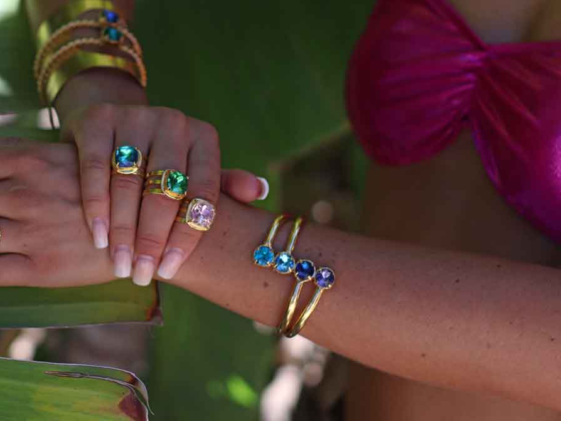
<question>Based on this photo, what's the distance between the spot at pixel 394,266 and the stacked gold bangle at pixel 294,270? Use inches. A rough figure will do.</question>
<answer>approximately 2 inches</answer>
<question>Who's farther from the camera here, the spot at pixel 508,9 or the spot at pixel 394,266?</question>
<answer>the spot at pixel 508,9</answer>
<question>Camera-to-stacked gold bangle at pixel 294,270 range? Use inches. A rough figure will do.</question>
<answer>approximately 25 inches</answer>
